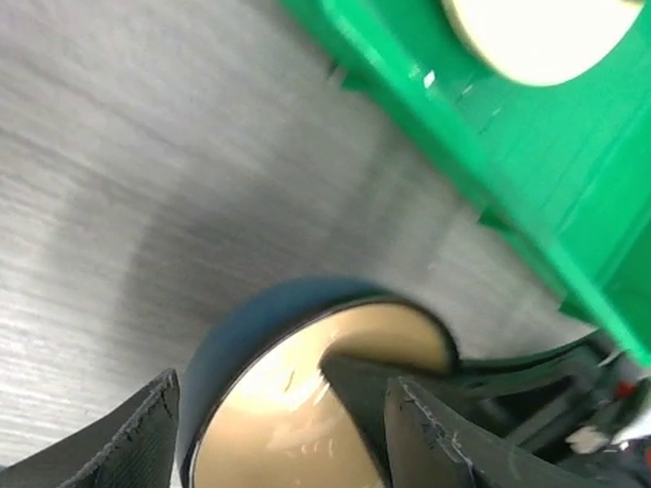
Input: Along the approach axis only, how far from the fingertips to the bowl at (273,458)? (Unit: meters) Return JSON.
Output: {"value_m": 0.028}
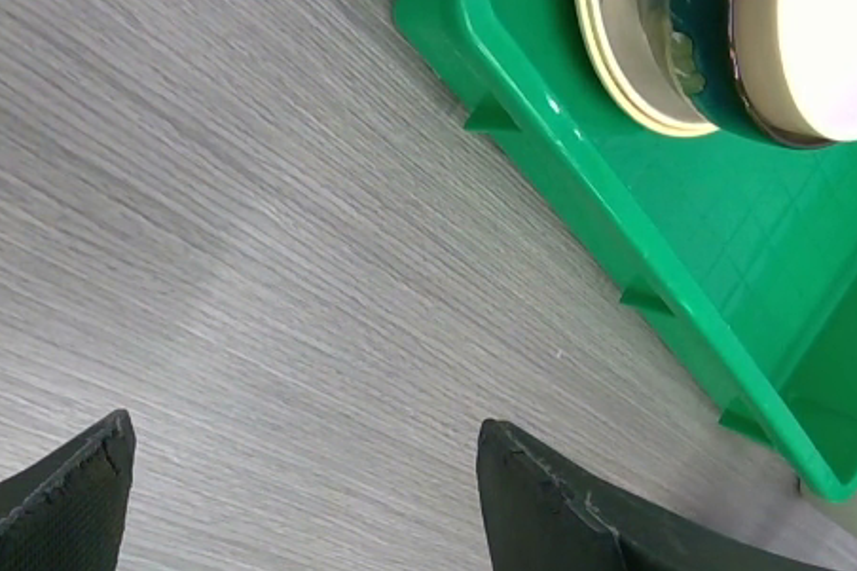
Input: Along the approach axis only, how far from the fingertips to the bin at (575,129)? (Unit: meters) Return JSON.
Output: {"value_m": 0.120}
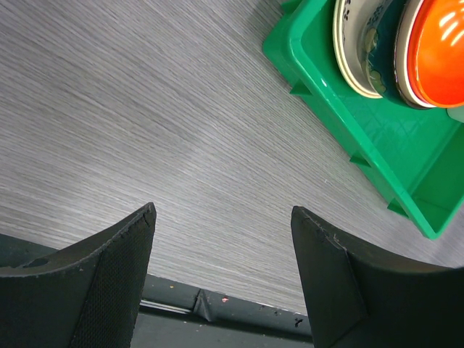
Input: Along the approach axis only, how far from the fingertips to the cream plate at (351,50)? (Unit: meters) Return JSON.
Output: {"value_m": 0.185}
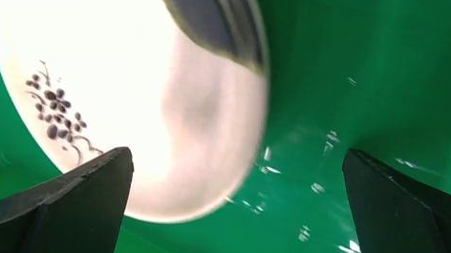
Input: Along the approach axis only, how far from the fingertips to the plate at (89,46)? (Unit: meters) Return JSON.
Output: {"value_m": 0.056}
